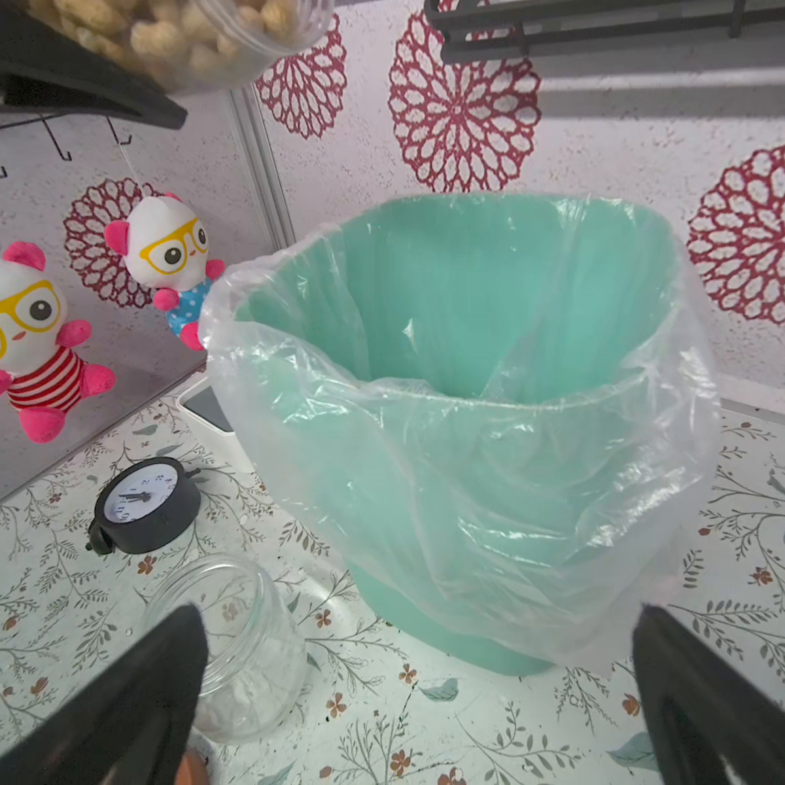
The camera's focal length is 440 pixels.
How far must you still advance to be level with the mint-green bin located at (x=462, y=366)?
Approx. 29.5 cm.
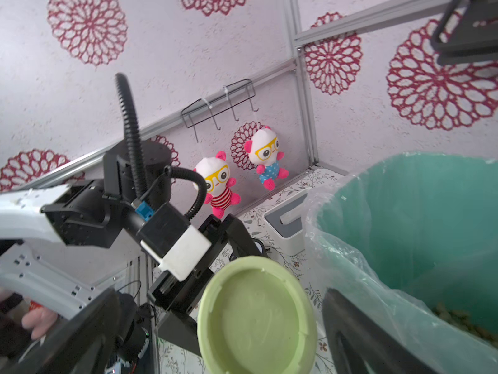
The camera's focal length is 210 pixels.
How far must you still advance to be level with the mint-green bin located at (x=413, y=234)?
Approx. 19.7 cm.
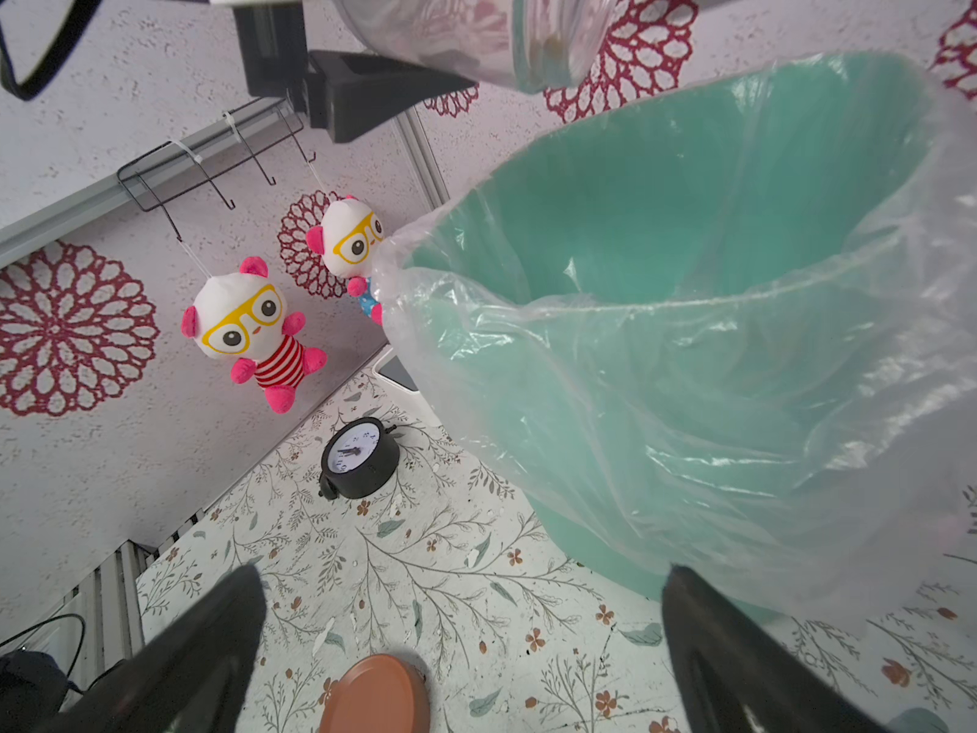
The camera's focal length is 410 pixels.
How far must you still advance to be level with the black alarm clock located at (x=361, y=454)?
Approx. 32.7 cm.
